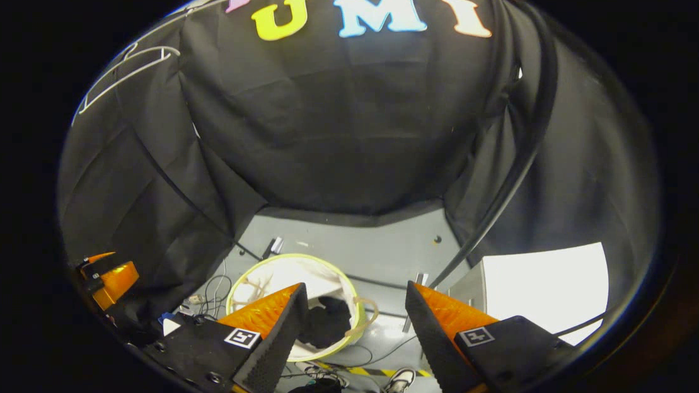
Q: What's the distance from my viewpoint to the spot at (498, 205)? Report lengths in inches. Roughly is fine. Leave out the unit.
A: 7
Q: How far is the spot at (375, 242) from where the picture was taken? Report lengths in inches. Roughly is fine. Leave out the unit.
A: 41
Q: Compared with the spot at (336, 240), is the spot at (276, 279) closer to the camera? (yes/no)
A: Yes.
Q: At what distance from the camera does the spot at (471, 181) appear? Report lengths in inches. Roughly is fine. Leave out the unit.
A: 37
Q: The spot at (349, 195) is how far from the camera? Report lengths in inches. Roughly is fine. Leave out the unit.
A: 43
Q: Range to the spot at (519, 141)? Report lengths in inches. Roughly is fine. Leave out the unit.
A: 24
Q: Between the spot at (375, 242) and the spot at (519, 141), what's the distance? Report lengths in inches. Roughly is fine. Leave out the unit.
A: 36
